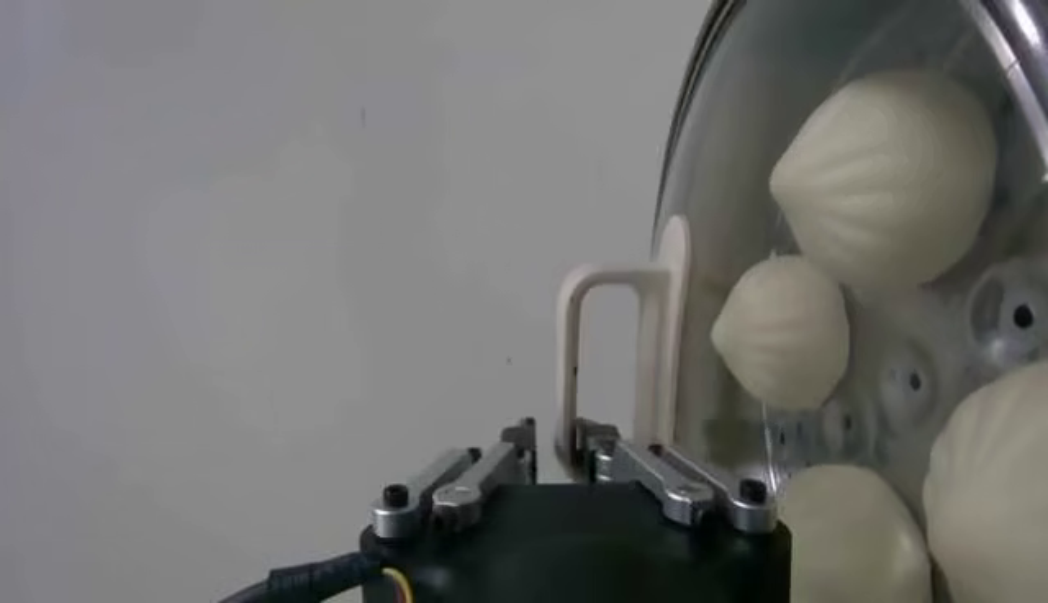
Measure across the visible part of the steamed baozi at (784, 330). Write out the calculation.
Real size ≈ 6.1 cm
Edges: (729, 294), (843, 370)
Apparent size = √((843 − 729)² + (370 − 294)²) = 137 px
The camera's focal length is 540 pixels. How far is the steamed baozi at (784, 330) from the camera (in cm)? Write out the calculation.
Depth = focal length × real size / apparent size = 540 × 6.1 / 137 = 24.0 cm
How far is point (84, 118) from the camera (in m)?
0.500
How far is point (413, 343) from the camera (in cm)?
51.6
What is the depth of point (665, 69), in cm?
46.7
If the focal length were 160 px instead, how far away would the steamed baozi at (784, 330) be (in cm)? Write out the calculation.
Depth = focal length × real size / apparent size = 160 × 6.1 / 137 = 7.1 cm
